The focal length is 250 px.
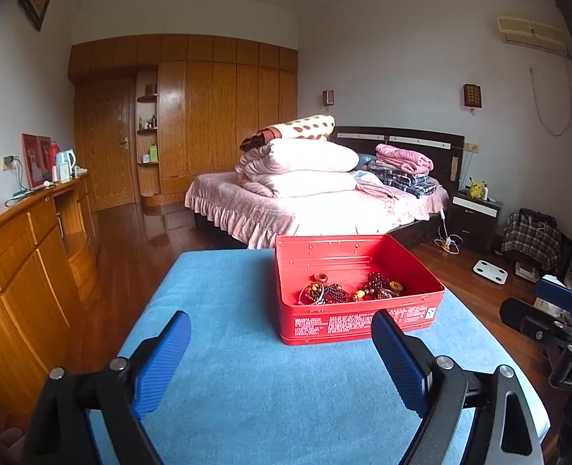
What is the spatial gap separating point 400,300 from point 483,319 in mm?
1213

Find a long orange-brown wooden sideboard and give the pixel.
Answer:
(28, 260)

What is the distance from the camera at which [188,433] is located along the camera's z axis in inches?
6.75

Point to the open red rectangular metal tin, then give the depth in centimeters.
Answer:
(357, 292), 40.7 centimeters

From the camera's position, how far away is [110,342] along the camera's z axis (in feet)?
2.790

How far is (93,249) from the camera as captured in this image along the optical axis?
5.246 feet

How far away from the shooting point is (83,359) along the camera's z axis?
0.697m

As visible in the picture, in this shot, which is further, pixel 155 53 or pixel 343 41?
pixel 343 41

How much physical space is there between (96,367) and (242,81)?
379.6 cm

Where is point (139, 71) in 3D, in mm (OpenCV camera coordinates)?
(-2061, -2330, 2493)

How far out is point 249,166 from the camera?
141.3 cm

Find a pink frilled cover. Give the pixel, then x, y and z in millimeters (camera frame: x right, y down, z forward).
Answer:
(313,207), at (133, -119, 1184)

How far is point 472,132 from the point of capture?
179.6 centimetres

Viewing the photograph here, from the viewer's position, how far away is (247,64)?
3.130 m

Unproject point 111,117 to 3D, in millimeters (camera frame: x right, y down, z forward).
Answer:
(-2577, -1755, 2692)

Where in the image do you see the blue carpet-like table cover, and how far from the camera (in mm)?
[265,404], 218 mm

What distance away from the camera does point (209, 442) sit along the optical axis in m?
0.165

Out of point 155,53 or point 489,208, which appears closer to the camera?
point 489,208

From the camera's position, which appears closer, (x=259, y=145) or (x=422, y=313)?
(x=422, y=313)

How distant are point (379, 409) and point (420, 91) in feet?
9.829

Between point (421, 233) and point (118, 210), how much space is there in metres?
3.763
